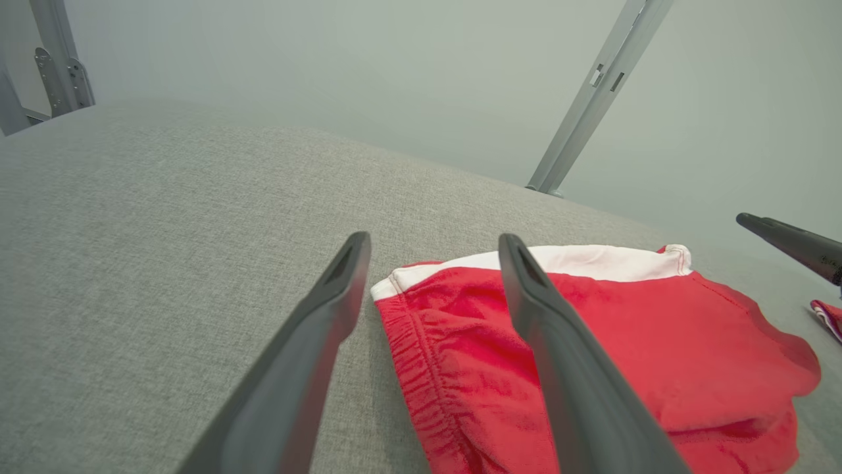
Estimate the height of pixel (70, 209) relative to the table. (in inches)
Its height is 0 in.

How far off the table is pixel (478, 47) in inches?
Its height is 3 in.

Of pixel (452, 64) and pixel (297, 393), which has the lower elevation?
Pixel (452, 64) is lower.

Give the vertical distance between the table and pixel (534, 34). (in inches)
It's 5 in up.

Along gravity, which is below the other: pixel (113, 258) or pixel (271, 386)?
Pixel (113, 258) is lower.

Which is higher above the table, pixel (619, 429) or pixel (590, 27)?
Pixel (590, 27) is higher.

